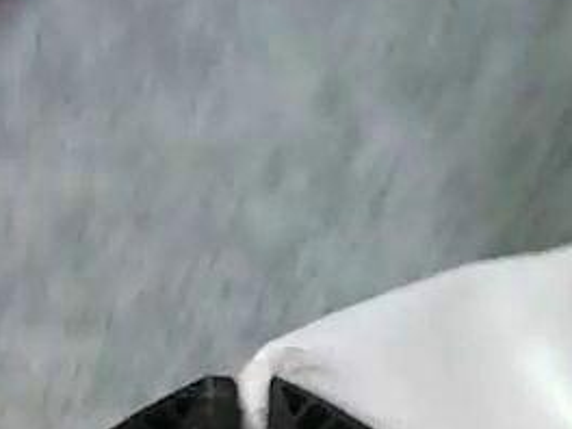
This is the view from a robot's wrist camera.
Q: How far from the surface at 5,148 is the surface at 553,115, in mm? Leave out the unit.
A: 105
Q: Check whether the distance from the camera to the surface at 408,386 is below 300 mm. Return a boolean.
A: True
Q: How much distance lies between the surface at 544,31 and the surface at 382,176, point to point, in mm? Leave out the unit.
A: 39
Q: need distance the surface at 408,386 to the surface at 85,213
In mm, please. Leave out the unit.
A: 74
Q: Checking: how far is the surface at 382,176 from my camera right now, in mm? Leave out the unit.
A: 188
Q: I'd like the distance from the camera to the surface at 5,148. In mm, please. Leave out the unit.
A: 194
